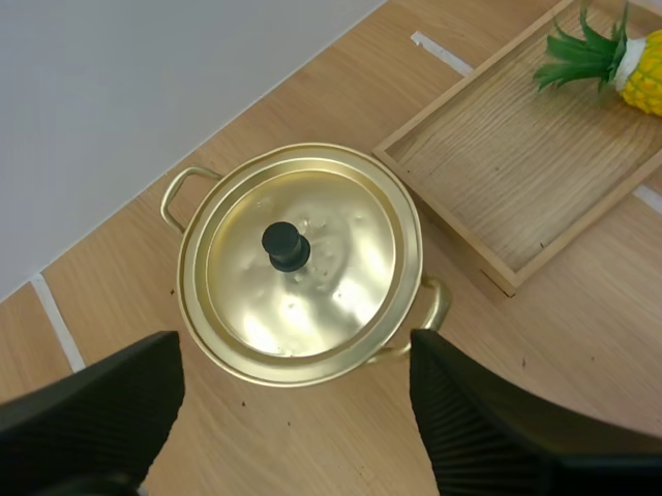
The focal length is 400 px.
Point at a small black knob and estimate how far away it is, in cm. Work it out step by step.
Pixel: (286, 246)
Opposite edges: (275, 223), (297, 268)
Apparent span = √((297 − 275)² + (268 − 223)²) = 50 px
Actual span ≈ 3.3 cm
Depth = focal length × actual span ÷ apparent span = 400 × 3.3 ÷ 50 = 26.4 cm
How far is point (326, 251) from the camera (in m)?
0.261
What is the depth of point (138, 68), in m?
0.316
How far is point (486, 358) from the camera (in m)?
0.288
